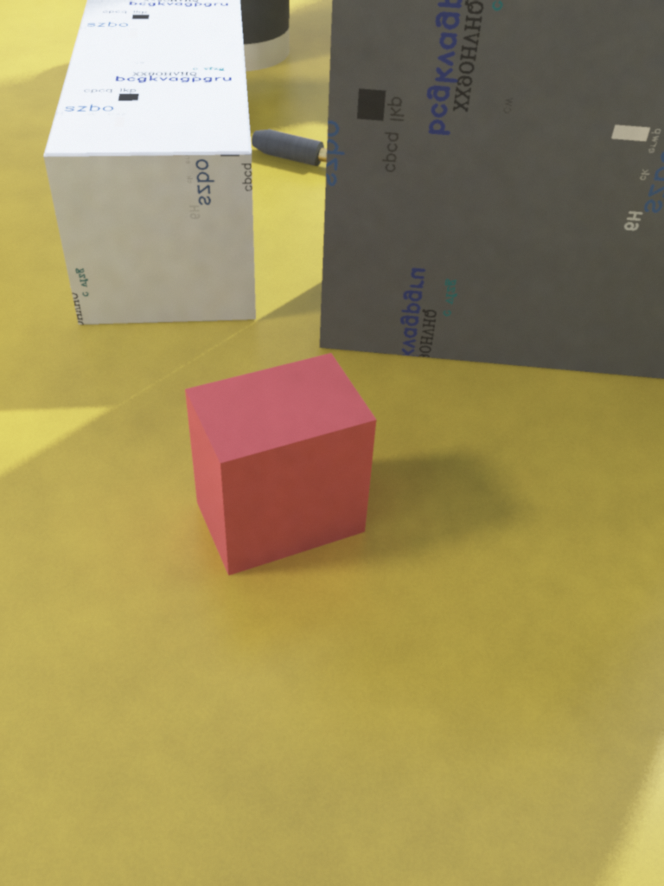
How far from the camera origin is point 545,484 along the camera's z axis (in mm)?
279

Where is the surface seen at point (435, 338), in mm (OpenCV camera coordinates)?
(37, -38, 315)

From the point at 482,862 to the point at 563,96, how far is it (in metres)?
0.204

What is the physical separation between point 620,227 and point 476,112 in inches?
2.41

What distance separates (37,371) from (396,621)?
0.520 ft

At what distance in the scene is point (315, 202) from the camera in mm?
399

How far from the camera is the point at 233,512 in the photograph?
23.0 centimetres

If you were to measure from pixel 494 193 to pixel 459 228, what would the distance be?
0.054 ft

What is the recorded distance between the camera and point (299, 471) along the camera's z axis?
230 millimetres

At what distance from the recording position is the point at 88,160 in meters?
0.282

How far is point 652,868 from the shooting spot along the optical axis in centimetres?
19.6

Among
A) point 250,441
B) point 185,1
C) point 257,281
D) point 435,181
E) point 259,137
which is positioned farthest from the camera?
point 259,137

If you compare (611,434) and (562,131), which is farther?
(611,434)

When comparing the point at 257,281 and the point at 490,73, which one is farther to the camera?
the point at 257,281

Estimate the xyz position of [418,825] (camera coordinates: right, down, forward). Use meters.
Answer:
(0.020, 0.088, 0.201)

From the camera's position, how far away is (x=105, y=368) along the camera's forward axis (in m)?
0.311

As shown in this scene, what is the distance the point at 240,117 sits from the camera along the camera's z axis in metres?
0.303
